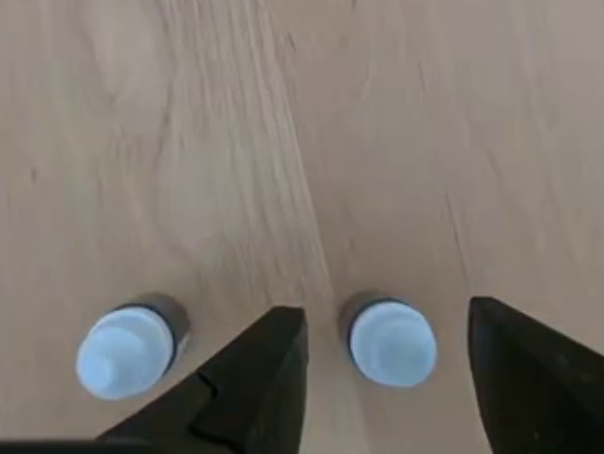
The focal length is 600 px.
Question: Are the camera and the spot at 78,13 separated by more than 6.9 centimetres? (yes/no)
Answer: yes

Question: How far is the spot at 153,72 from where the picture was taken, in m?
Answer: 0.152 metres

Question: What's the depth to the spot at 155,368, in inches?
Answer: 4.6 inches

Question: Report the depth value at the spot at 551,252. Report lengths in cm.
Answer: 15.3 centimetres

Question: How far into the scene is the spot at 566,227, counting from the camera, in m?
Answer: 0.153 metres

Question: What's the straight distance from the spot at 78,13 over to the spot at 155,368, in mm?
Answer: 93 millimetres

